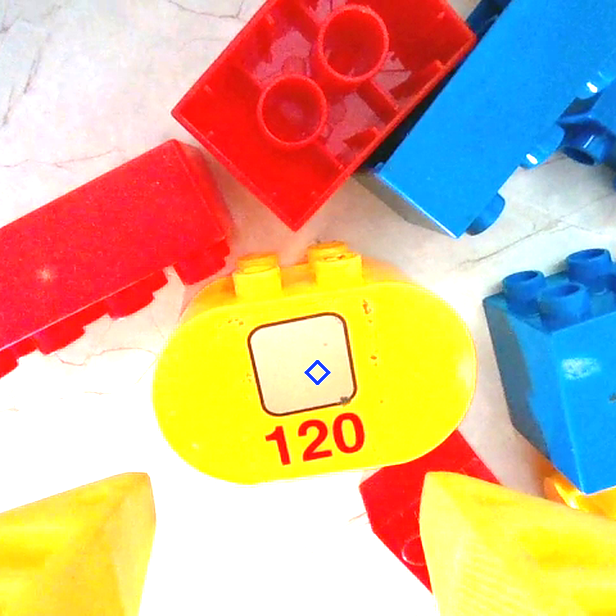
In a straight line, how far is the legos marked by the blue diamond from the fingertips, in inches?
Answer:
1 inch.
